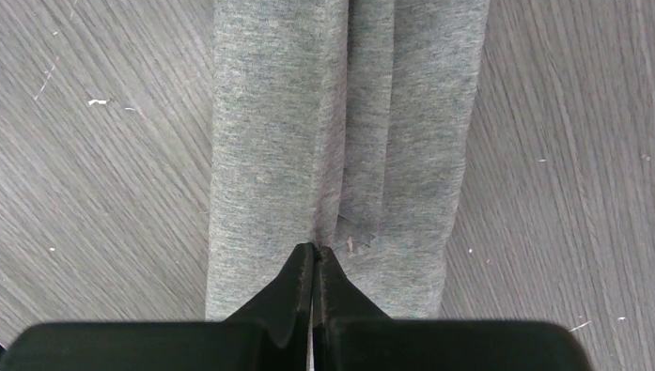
**Question:** Straight-line distance, the point at (123,180) to the point at (651,33)? [centimetres] Digits only.
**Answer:** 21.8

**Question:** Is the separation between the point at (392,166) and the camera under 9 centimetres?
**Answer:** nope

**Question:** Work out how far the point at (392,361) is from the camera's viewpoint. [centimetres] Digits only.
**Answer:** 3.2

**Question:** 14 centimetres — is the point at (391,218) closer than that to the camera?
**Answer:** nope

**Question:** When you look at this photo, can you tell me which of the two, the point at (291,328) or the point at (123,180), is positioned farther away from the camera that took it?
**Answer:** point at (123,180)

**Question:** Measure how far the point at (391,218) and the point at (392,166) are from each other. [centimetres] Digits only.
**Answer:** 2.3

**Question:** how about the point at (107,242), is it farther than 10 centimetres from the camera
**Answer:** yep

**Question:** Along the viewing direction, how far away is the point at (651,33)? [centimetres] Digits only.
**Answer:** 16.2

